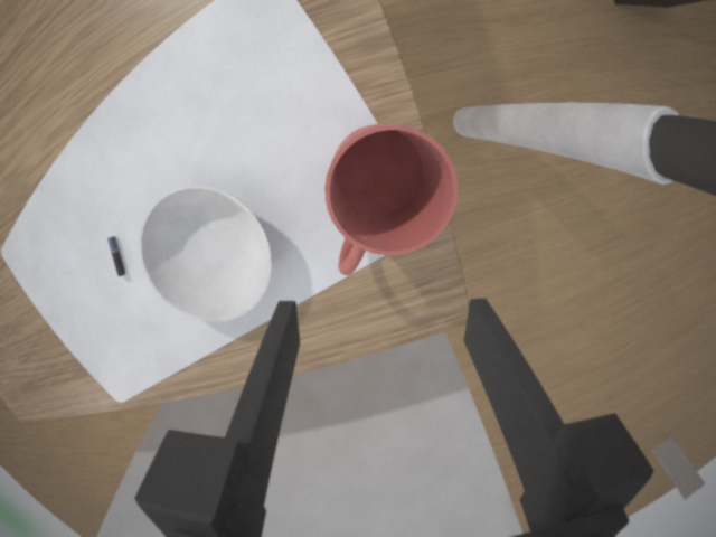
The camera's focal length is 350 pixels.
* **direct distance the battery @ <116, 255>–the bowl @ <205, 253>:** 10.8 centimetres
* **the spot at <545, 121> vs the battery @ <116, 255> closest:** the battery @ <116, 255>
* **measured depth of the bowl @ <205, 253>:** 32.2 centimetres
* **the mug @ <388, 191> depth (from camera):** 30.4 centimetres
